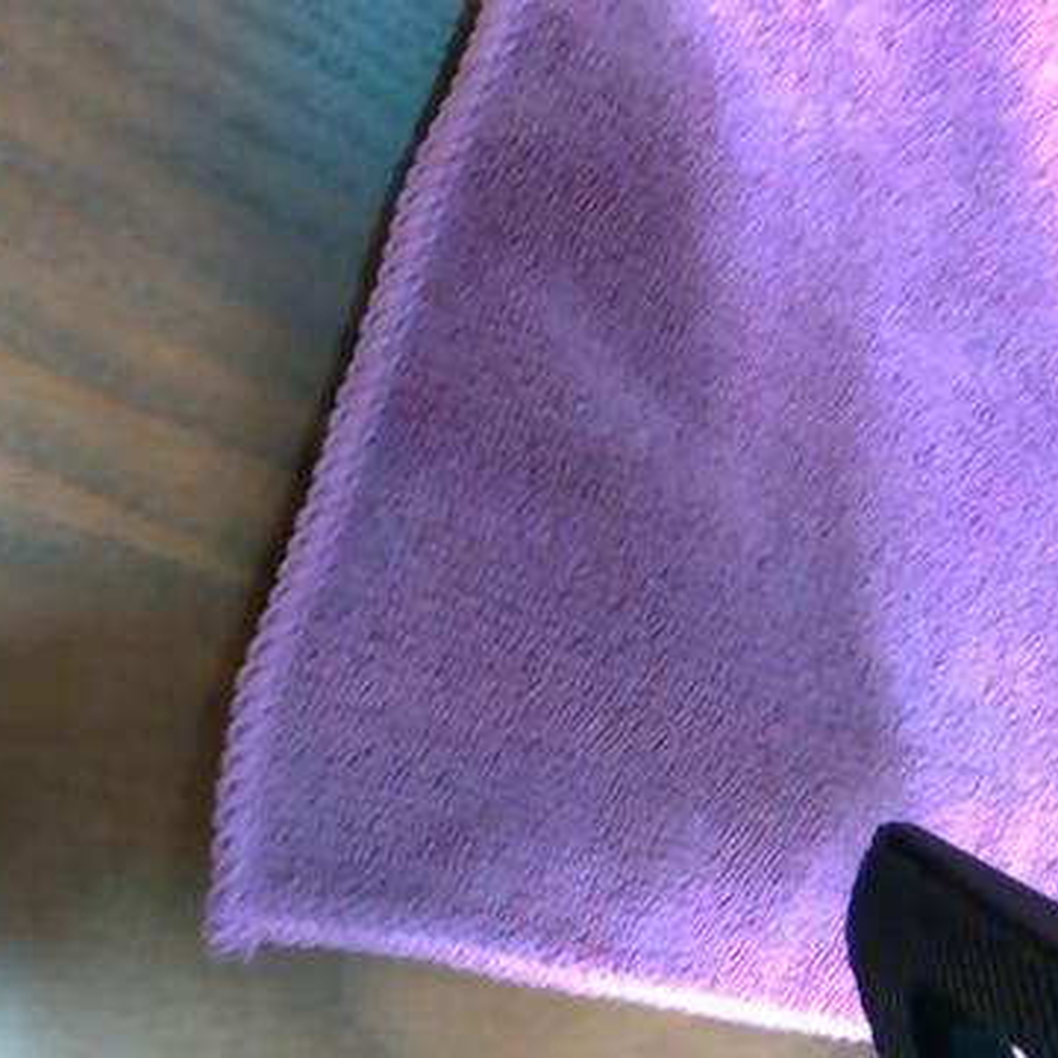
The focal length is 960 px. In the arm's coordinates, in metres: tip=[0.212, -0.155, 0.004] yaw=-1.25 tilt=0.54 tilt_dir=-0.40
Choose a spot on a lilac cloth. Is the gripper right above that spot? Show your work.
Lilac cloth: pixel (806, 548)
Spot straight below the gripper: (341, 824)
Offset right in the picture ≈ 0.064 m
Offset up in the picture ≈ 0.030 m
Picture right, in the arm's axes = (cos(yaw), sin(yaw)) = (cos(-1.25), sin(-1.25)) = (0.315, -0.949)
Picture up, in the arm's axes = (-sin(yaw), cos(yaw)) = (0.949, 0.315)
Move = offset right · picture right + offset up · picture up = 0.064 · (0.315, -0.949) + 0.030 · (0.949, 0.315) = (0.049, -0.051) m
Target = tip + move = (0.212, -0.155) + (0.049, -0.051) = (0.261, -0.206) m
Length of the move = √(0.049² + (-0.051)²) = 0.071 m
Lined up (within 0.02 m)? 0.071 ≥ 0.02, so no
